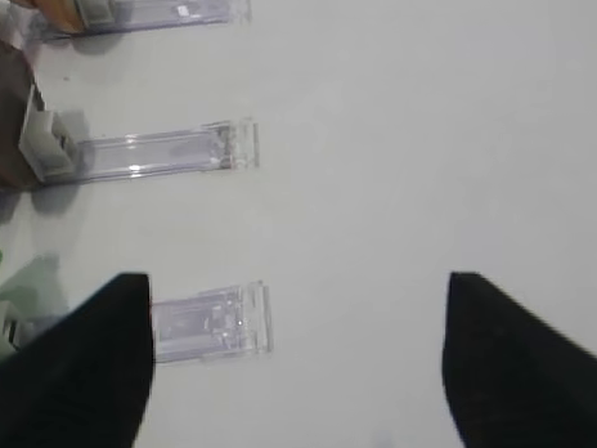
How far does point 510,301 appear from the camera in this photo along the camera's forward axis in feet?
0.341

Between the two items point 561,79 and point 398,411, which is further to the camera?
point 561,79

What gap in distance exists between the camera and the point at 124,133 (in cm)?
43.0

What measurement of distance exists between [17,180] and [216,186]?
4.59 inches

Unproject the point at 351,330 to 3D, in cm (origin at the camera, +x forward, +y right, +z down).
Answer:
(34.1, 2.9, 5.7)

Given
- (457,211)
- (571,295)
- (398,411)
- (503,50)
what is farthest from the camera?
(503,50)

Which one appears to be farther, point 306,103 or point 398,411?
point 306,103

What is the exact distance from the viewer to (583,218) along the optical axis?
0.369 metres

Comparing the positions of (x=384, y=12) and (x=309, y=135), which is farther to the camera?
(x=384, y=12)

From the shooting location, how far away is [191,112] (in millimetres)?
437

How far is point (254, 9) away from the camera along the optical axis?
0.494 m

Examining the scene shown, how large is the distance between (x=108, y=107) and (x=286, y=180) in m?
0.146

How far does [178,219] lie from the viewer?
0.388 metres

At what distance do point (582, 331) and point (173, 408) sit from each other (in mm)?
214

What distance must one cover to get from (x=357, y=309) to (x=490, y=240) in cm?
9.0

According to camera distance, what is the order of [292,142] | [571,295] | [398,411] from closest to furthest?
[398,411] < [571,295] < [292,142]

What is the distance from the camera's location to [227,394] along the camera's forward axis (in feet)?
1.073

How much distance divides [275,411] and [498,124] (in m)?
0.233

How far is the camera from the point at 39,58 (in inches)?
18.80

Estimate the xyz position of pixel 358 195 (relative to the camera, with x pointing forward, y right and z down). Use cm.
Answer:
(38.9, 3.7, -1.8)

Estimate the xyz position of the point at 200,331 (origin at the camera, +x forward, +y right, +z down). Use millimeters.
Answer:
(347, -54, 58)

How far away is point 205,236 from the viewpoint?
1.246ft

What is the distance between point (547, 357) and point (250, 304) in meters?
0.274
